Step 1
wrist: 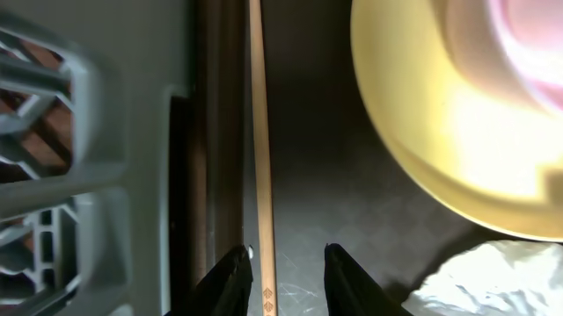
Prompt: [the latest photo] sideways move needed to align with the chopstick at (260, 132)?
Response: Left 11 millimeters

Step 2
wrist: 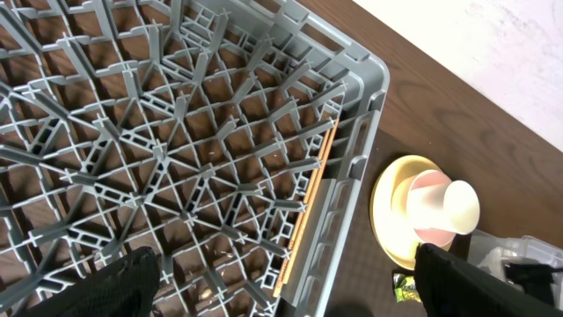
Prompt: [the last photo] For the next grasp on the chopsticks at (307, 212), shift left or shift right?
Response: Right

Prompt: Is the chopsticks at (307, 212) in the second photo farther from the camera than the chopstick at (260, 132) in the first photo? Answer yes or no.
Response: Yes

